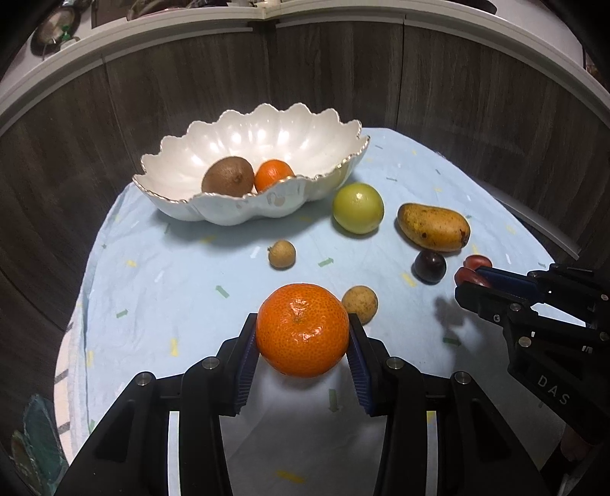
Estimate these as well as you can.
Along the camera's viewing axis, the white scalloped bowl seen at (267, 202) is eighteen centimetres out.
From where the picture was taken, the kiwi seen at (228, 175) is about nineteen centimetres away.
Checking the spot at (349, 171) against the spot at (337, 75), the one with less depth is the spot at (349, 171).
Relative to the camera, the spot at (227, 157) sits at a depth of twenty centimetres.
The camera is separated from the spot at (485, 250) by nineteen centimetres.
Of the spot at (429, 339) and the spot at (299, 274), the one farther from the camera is the spot at (299, 274).
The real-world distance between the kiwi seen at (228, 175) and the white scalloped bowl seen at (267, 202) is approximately five centimetres.
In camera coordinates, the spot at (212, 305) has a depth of seventeen centimetres.
